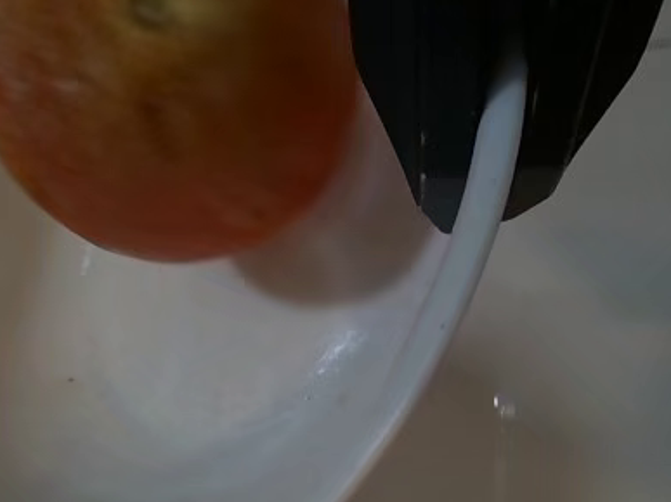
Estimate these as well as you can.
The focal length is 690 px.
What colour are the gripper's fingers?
The gripper's fingers are black.
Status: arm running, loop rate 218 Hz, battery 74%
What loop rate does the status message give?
218 Hz
Camera-to-surface at (200, 430) range, in cm? Answer in JSON.
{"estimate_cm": 14.4}
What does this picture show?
A close-up of a black gripper at the rim of a white dish that holds a round, reddish fruit, over a pale surface.
Find which of the surface at (54, 319) and the white bowl located at (118, 494) lies farther from the camera. Answer in JSON.
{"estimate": "surface at (54, 319)"}
If you stretched a string from the surface at (469, 122) straight to the white bowl located at (118, 494), how long would it be, in cm? Answer in JSON.
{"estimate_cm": 10.7}
Please determine how far apart the surface at (515, 73) and the surface at (54, 319) are. Report lengths in cm. Answer in JSON.
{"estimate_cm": 13.4}
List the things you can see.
Round reddish fruit, white bowl, black gripper fingers, pale surface
